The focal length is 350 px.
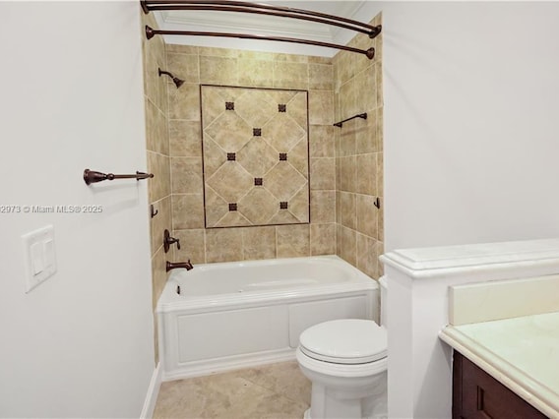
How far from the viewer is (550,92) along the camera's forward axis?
1.23 meters

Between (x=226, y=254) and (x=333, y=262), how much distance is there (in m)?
0.97

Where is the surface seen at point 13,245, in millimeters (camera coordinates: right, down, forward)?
(-558, 76, 755)

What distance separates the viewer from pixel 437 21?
5.97 feet

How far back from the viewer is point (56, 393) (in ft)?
3.07

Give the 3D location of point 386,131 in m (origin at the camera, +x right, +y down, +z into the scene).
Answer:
(0.72, -0.53, 2.36)

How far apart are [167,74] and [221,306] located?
5.85ft

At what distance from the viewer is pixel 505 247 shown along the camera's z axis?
1052 mm

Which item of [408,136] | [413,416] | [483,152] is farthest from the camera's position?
[408,136]

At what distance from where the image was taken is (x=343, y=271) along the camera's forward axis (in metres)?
2.97

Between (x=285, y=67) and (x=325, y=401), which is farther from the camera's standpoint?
(x=285, y=67)

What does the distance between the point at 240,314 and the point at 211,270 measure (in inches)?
32.7

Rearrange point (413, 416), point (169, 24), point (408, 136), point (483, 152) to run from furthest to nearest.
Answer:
point (169, 24) → point (408, 136) → point (483, 152) → point (413, 416)

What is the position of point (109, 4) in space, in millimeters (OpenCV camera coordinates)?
(-703, -851, 1481)

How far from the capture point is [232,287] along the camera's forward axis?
3.16 m

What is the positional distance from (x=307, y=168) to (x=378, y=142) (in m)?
0.95

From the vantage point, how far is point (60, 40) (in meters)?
1.00

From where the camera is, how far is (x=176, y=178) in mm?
3065

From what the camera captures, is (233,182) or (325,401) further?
(233,182)

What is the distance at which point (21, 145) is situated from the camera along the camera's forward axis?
0.81 metres

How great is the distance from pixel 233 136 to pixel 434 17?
5.99ft

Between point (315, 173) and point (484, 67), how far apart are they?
1920 millimetres

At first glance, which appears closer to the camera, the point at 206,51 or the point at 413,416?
the point at 413,416
